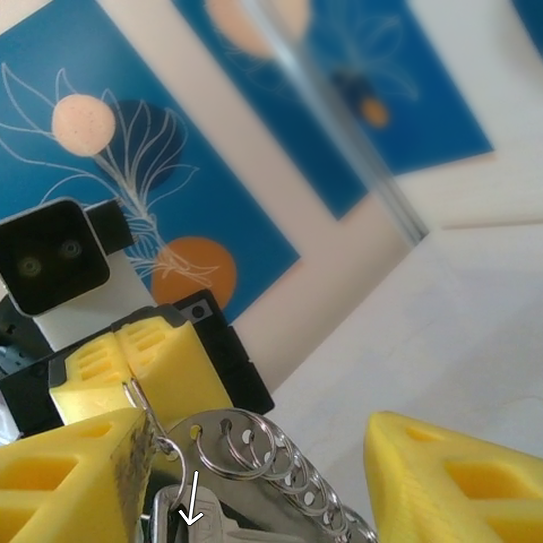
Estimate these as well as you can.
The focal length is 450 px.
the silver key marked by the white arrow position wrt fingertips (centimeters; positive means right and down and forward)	[-2, 3, 0]
